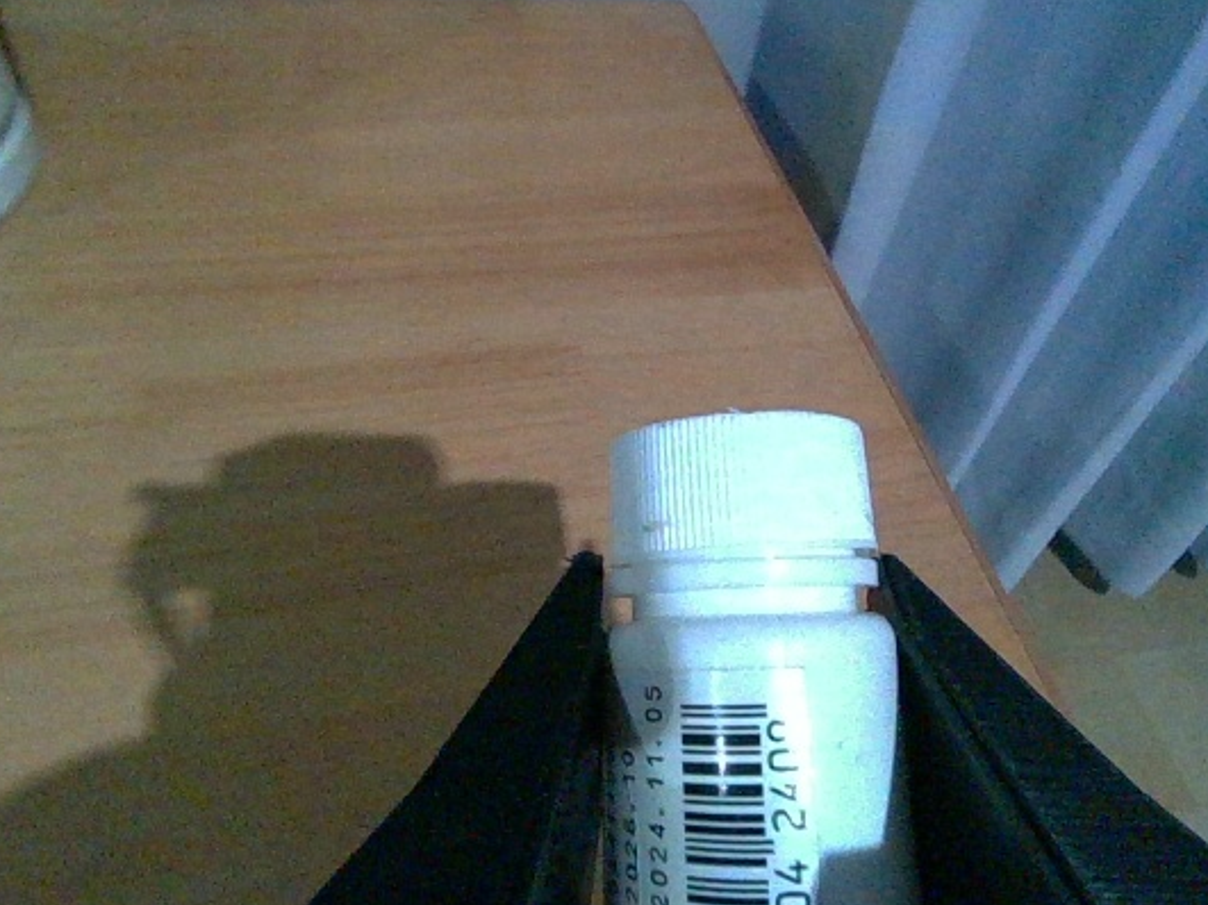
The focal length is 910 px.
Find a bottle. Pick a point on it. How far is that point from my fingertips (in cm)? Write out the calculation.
Where the fingertips would meet: pixel (731, 591), depth ≈ 10.0 cm
Bottle: pixel (754, 796), depth ≈ 7.5 cm
Ahead = object depth - fingertip depth = 7.5 - 10.0 = -2.5 cm
Right of the fingertips ≈ 0.0 cm
Down from the fingertips ≈ 1.1 cm
Total distance = sqrt(ahead^2 + right^2 + down^2) = sqrt((-2.5)^2 + 0.0^2 + 1.1^2) = 2.7 cm
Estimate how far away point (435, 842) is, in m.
0.062
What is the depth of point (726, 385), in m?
0.263
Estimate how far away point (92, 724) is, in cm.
17.5
